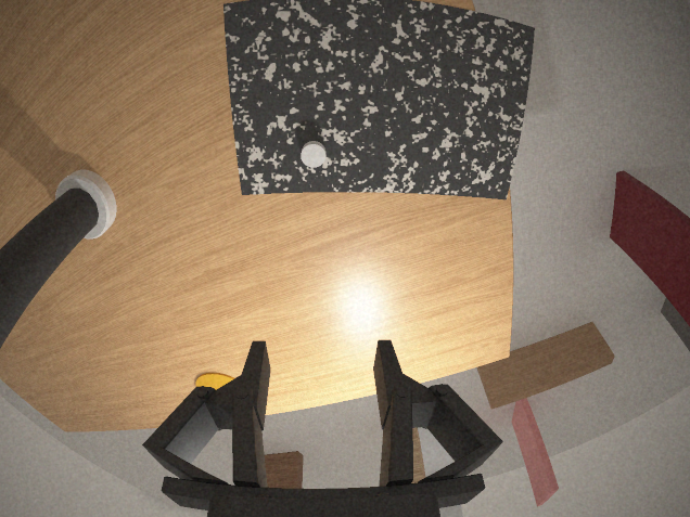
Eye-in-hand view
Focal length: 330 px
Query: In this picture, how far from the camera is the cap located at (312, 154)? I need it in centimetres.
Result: 30.6cm
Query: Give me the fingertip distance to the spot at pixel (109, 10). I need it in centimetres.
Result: 38.5cm
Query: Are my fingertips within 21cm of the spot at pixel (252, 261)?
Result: no
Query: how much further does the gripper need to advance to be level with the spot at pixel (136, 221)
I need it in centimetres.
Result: 24.8cm
